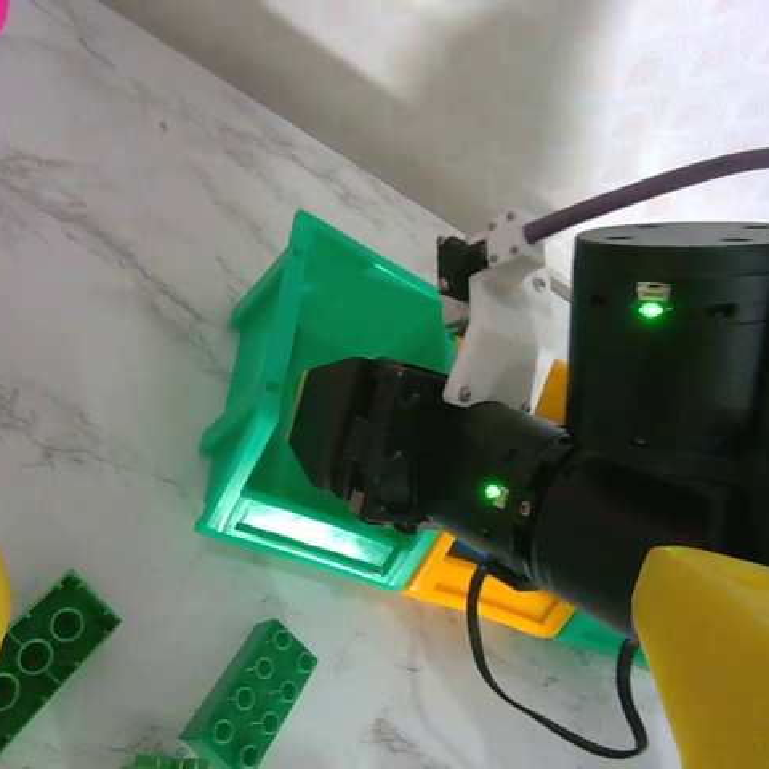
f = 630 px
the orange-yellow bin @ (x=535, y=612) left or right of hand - right
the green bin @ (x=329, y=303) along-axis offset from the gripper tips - 31.2 cm
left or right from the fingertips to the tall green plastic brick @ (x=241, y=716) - left
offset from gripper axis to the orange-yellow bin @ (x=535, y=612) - right 12.8 cm / down 23.1 cm
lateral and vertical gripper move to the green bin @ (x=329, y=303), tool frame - right 0.3 cm / down 8.4 cm
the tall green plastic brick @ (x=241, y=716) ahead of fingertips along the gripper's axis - 9.6 cm
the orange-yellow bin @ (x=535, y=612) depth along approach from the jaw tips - 19.1 cm
